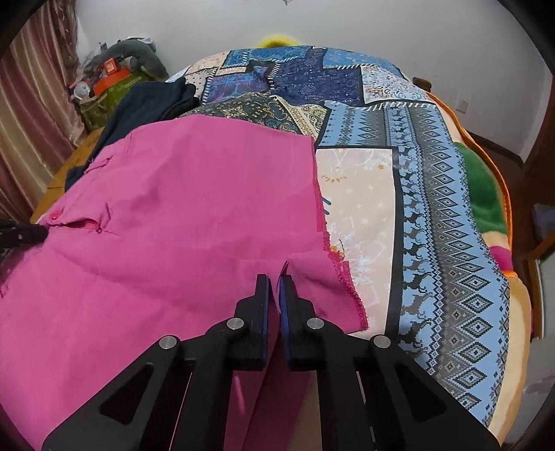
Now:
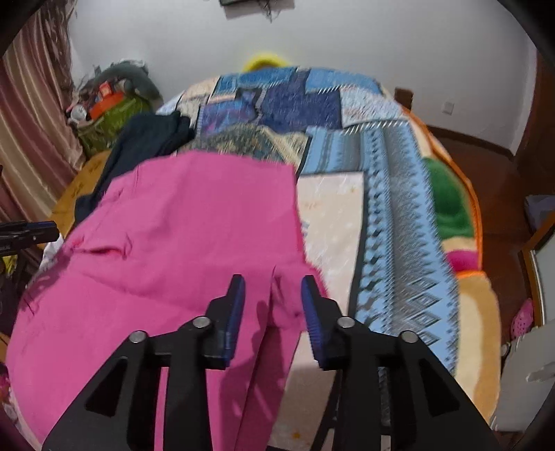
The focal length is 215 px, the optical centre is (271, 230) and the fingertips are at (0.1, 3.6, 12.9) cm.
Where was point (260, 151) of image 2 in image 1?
[272, 119]
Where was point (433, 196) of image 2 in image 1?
[468, 184]
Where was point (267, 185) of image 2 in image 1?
[282, 155]
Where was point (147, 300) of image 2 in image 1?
[124, 285]
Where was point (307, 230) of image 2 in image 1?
[328, 208]
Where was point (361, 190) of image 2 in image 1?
[391, 168]
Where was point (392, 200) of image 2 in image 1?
[426, 182]
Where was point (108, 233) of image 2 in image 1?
[88, 203]
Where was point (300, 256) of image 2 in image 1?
[322, 239]
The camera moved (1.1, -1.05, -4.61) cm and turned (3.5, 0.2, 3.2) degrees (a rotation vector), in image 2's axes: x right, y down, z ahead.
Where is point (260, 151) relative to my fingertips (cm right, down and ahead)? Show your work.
Match in image 1: (272, 119)
Lens distortion: too large to triangulate
Estimated depth ≈ 32.0 cm
Right of the camera ≈ -1.7 cm
Down from the camera ≈ -12.4 cm
Offset = (right, down, depth) - fingertips = (-1.7, -12.4, 32.0) - (0.1, 3.6, 12.9) = (-1.8, -16.0, 19.1) cm
Would the fingertips close on that exact spot? no
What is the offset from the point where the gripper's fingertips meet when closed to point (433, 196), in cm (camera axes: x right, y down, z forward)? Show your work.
Match in image 1: (468, 184)
Lens distortion: too large to triangulate
Estimated depth ≈ 19.6 cm
Right of the camera ≈ 18.9 cm
Down from the camera ≈ -3.9 cm
Offset = (right, down, depth) - fingertips = (18.9, -3.9, 19.6) - (0.1, 3.6, 12.9) = (18.8, -7.5, 6.7) cm
Would the fingertips close on that exact spot? no
